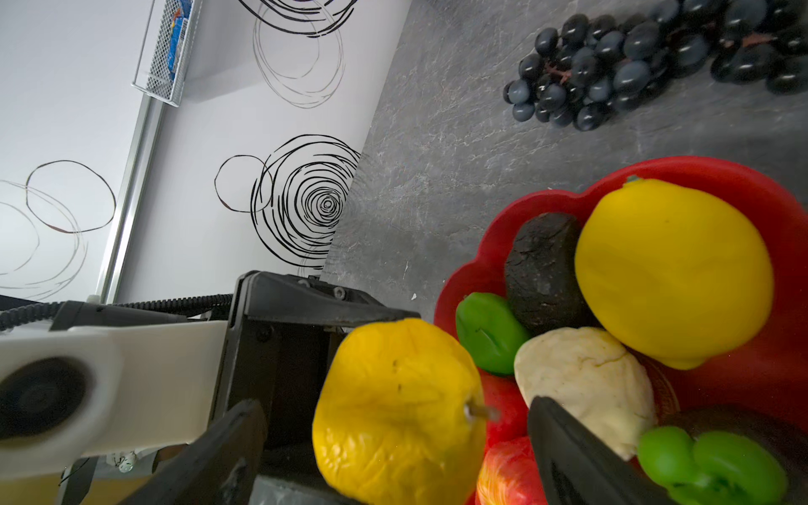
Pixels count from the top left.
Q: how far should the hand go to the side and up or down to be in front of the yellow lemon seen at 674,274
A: 0.118 meters to the right and 0.026 meters up.
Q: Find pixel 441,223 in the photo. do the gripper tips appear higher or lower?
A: Lower.
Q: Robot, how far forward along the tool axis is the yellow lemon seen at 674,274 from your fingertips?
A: 0.042 meters.
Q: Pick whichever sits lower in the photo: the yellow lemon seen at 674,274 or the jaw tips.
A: The jaw tips.
